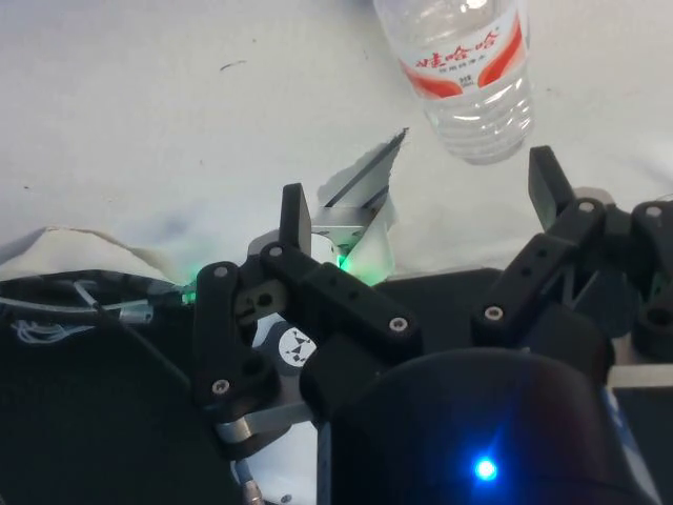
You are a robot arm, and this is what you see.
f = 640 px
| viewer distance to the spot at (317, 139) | 0.472 m |
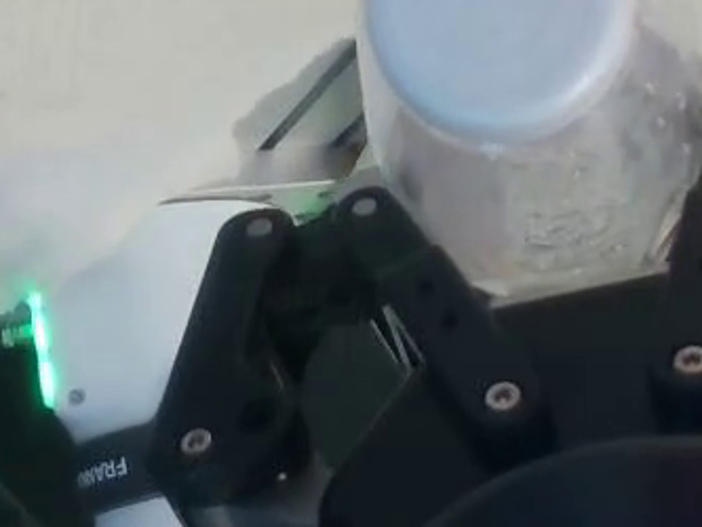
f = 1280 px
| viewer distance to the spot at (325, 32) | 0.518 m |
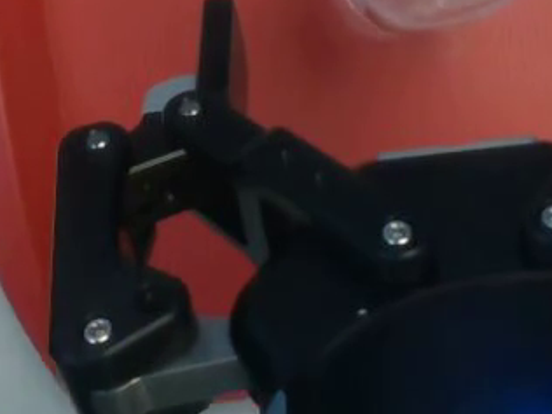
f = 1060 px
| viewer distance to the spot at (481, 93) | 0.428 m |
